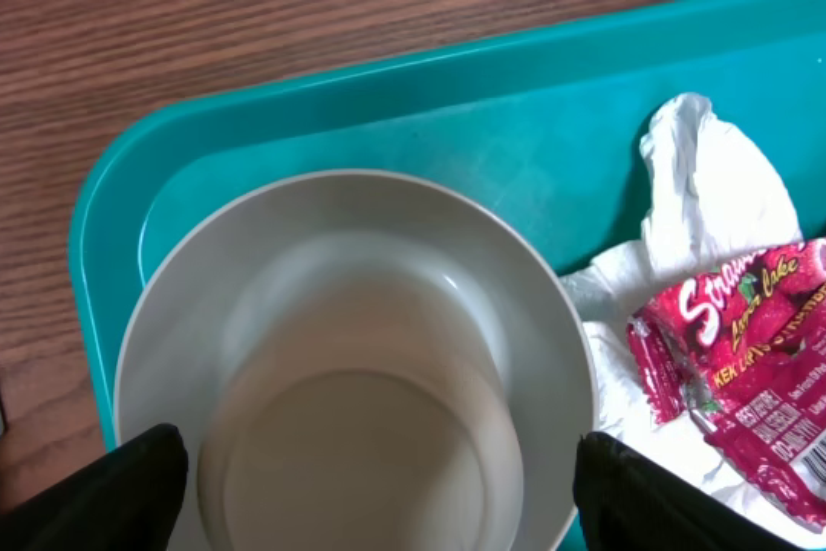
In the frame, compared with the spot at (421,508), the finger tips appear higher.
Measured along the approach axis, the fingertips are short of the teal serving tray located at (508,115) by 4.0 in.
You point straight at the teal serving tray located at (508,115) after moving 1.7 in right and 1.9 in up.
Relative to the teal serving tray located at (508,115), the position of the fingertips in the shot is lower.
